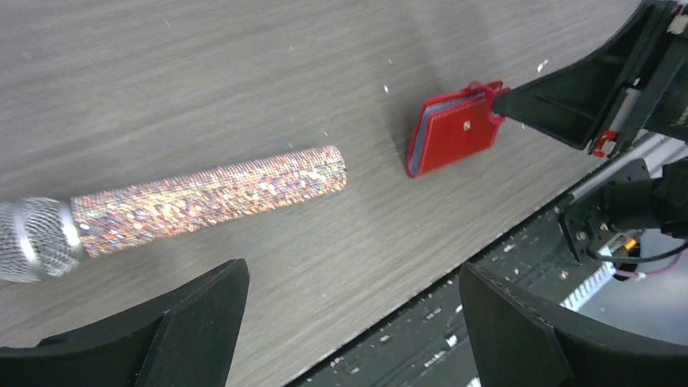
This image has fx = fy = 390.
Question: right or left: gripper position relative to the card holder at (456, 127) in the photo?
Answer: Left

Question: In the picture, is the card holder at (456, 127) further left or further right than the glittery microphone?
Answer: Right

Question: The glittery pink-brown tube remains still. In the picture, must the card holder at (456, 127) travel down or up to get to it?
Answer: Down

